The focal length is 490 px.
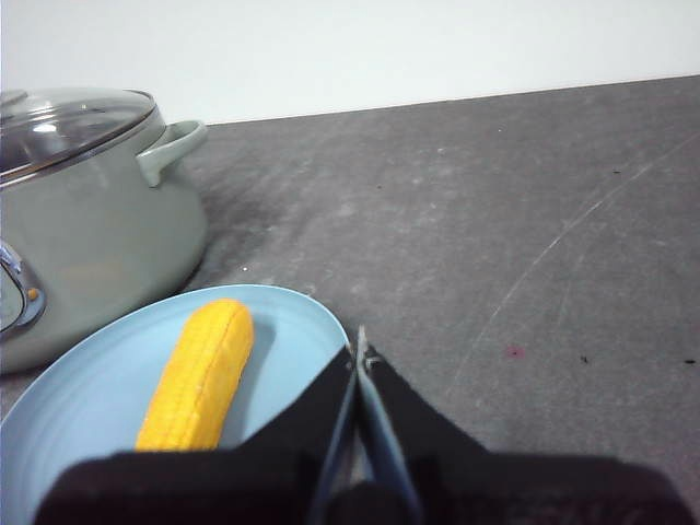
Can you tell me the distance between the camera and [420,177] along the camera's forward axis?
52.5cm

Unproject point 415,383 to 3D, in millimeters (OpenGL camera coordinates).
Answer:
(32, -71, -284)

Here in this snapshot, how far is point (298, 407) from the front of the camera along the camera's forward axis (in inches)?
3.65

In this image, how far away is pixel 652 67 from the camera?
0.655 metres

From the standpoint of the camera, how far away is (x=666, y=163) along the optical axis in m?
0.455

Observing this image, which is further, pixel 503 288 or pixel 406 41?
pixel 406 41

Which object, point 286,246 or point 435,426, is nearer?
point 435,426

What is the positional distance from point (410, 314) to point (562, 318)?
96mm

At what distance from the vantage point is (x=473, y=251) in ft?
1.275

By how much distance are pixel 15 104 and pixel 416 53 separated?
1.696 feet

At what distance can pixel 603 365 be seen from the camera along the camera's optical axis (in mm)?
272

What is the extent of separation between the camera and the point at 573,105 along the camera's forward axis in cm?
62.6

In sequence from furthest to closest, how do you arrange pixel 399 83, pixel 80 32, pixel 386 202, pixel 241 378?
pixel 80 32 → pixel 399 83 → pixel 386 202 → pixel 241 378

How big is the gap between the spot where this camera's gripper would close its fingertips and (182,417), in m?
0.147

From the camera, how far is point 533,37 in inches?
26.43

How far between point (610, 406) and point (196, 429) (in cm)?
20.6

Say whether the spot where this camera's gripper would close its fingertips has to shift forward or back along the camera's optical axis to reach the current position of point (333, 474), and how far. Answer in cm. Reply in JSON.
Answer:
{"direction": "back", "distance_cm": 4.6}

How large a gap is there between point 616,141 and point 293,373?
420mm

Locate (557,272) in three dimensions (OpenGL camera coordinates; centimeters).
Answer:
(13.9, -0.8, -34.7)

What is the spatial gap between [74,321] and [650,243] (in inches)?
15.78

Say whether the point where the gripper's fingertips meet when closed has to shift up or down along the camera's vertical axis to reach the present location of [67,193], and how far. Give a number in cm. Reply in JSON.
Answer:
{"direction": "up", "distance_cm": 6.8}

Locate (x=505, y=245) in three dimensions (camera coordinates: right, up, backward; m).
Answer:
(0.116, 0.012, -0.388)

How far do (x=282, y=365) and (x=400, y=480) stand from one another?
24.2 cm

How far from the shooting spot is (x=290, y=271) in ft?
1.349

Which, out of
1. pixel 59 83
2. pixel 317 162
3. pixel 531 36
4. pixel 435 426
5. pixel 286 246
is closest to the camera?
pixel 435 426

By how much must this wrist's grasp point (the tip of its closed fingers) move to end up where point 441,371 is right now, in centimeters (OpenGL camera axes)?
(4.8, -3.9, -15.5)

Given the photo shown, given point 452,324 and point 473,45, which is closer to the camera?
point 452,324
